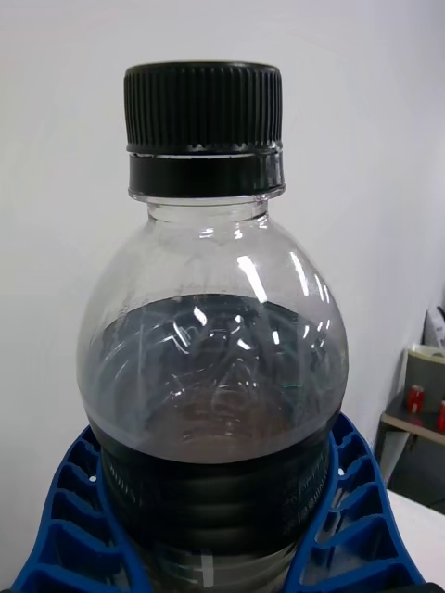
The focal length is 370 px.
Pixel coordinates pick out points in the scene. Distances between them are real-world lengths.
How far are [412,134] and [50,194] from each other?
756mm

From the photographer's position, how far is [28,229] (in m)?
0.219

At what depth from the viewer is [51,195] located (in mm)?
224

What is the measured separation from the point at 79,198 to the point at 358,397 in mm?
794

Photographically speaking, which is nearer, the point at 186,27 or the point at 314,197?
the point at 186,27

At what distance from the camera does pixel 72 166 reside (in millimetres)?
229

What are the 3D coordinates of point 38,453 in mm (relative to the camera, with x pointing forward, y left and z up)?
(258, 130, -111)

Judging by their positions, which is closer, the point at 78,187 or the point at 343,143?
the point at 78,187

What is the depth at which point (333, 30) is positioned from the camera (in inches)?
16.92

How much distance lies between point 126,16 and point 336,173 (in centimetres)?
36.2

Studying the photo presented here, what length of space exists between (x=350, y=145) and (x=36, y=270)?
47.8cm

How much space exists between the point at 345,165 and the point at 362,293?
0.275 metres

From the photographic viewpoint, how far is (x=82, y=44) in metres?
0.216

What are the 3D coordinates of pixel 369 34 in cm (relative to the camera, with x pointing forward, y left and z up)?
(50.1, -20.6, 36.6)

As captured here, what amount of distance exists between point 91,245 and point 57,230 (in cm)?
2.5

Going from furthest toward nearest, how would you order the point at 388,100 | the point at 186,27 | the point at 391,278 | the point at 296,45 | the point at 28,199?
the point at 391,278 → the point at 388,100 → the point at 296,45 → the point at 186,27 → the point at 28,199

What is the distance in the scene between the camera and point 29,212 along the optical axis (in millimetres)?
217

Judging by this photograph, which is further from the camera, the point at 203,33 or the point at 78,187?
the point at 203,33

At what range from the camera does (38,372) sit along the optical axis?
0.244 m

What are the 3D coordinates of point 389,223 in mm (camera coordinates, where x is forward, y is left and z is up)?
(744, -346, 153)

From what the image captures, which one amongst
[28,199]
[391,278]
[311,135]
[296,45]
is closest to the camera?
[28,199]

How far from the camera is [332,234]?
1.797 ft

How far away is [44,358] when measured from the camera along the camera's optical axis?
244 millimetres
